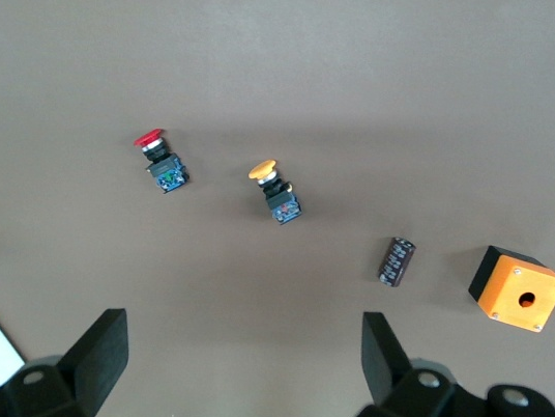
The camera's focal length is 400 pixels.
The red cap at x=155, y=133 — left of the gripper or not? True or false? True
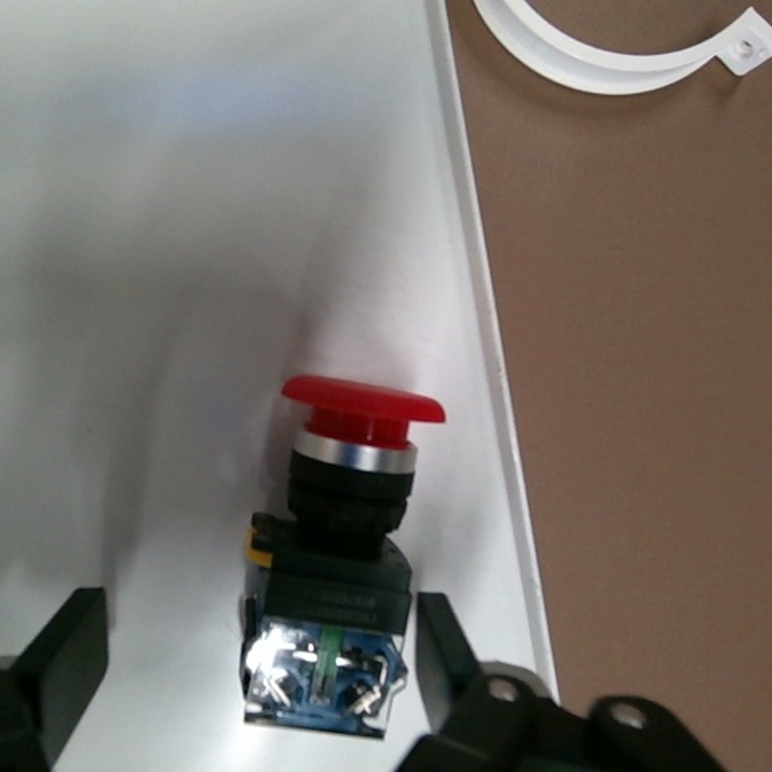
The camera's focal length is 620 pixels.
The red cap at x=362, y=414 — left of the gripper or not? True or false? False
